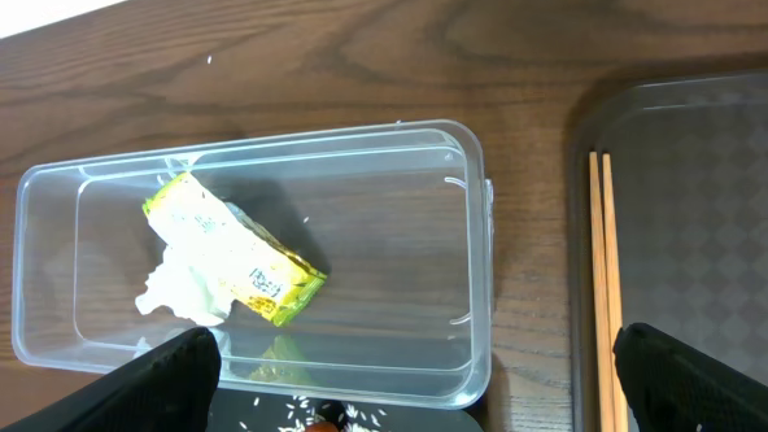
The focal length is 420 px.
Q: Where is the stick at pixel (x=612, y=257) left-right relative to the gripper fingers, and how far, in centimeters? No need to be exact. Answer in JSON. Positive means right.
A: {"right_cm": 12}
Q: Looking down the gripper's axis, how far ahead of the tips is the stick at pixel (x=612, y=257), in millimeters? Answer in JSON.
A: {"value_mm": 143}
